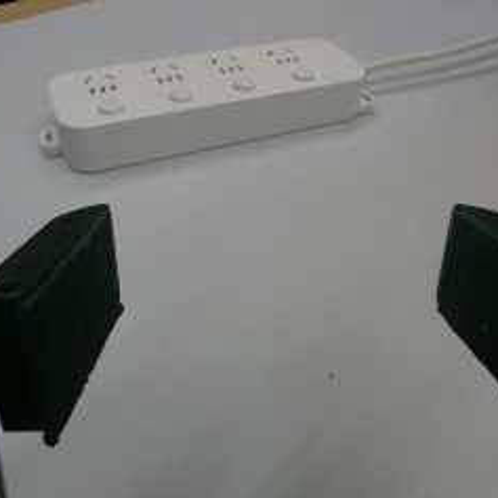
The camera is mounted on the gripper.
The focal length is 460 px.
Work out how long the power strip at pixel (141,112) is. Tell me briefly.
Around 19.2 centimeters long.
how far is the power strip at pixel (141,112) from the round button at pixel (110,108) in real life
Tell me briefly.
Looks like 1.8 centimeters.
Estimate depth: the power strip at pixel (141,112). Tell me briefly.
I'd estimate 26.1 centimeters.
